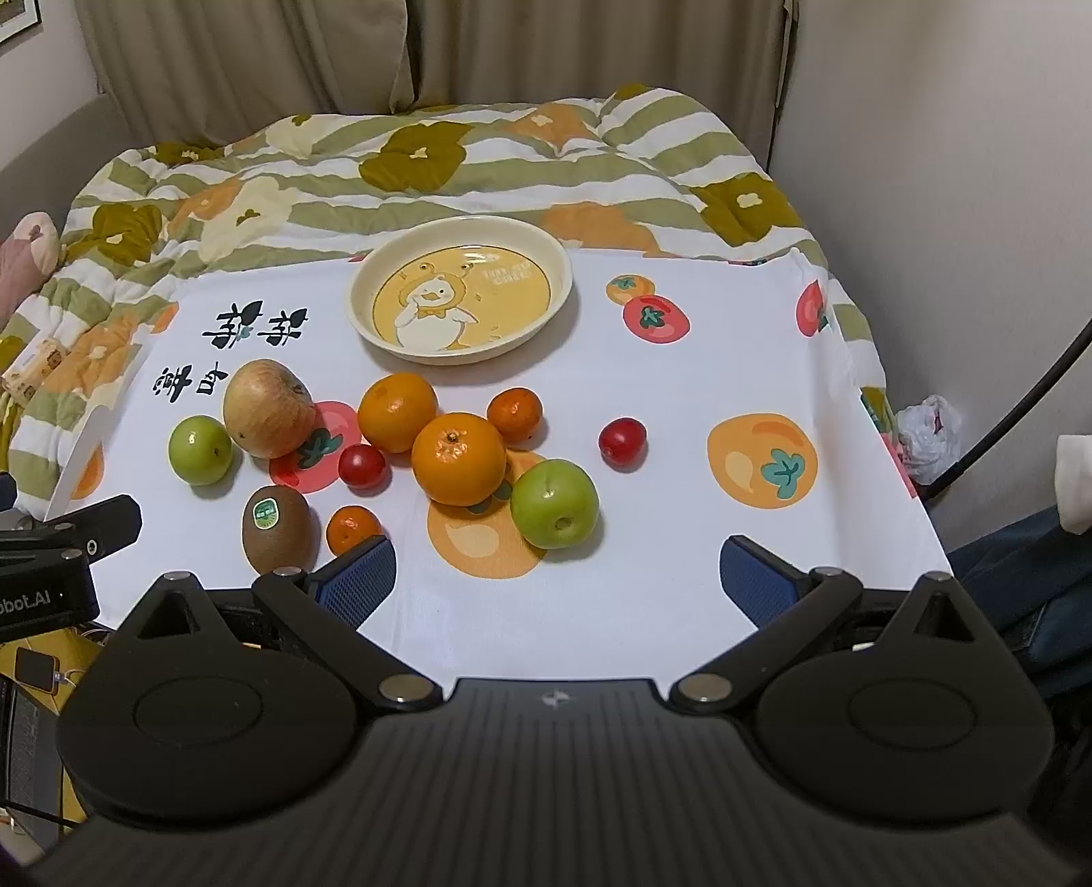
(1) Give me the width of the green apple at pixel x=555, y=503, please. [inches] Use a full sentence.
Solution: The physical width of the green apple at pixel x=555, y=503 comes out to 2.0 inches.
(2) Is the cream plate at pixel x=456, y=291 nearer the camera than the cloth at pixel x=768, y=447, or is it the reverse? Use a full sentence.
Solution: Between the cream plate at pixel x=456, y=291 and the cloth at pixel x=768, y=447, the one that comes first in depth is the cloth.
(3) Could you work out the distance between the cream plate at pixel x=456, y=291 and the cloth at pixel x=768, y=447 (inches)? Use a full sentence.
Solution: Measured point to point, the cream plate at pixel x=456, y=291 and the cloth at pixel x=768, y=447 are 11.8 inches apart.
